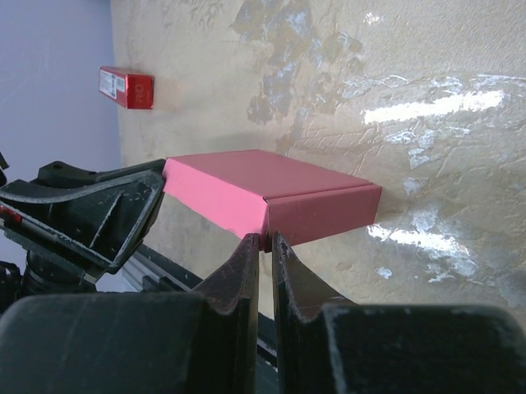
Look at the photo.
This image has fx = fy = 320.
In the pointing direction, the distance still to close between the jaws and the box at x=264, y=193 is 0.7 in.
